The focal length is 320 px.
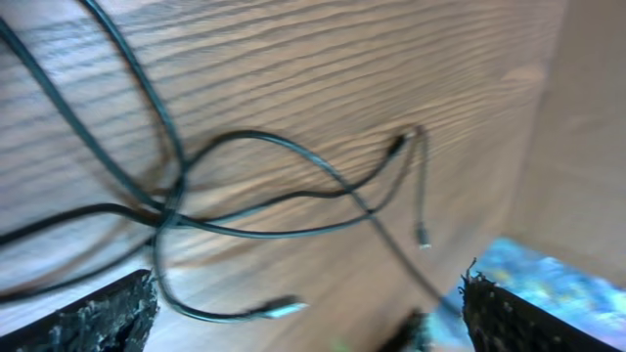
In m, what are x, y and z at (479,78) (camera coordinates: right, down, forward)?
(0.219, -0.129, 0.417)

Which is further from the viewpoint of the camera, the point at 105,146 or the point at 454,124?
the point at 454,124

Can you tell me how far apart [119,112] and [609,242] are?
2.922 ft

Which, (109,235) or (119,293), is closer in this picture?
(119,293)

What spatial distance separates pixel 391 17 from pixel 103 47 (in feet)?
0.69

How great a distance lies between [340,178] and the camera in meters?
0.28

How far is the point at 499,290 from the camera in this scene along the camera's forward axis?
0.263 ft

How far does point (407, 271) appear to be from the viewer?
0.46 m

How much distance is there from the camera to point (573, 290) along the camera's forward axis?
75.0 centimetres

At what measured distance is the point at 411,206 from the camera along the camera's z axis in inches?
15.73

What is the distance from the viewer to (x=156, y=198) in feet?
0.58

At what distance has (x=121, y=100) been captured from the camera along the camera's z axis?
0.15 m

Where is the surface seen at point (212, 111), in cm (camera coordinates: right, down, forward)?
(-5.8, -3.7, 18.3)

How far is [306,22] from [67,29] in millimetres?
130

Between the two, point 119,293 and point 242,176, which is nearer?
point 119,293

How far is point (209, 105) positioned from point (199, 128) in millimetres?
15

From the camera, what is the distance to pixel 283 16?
0.19 m
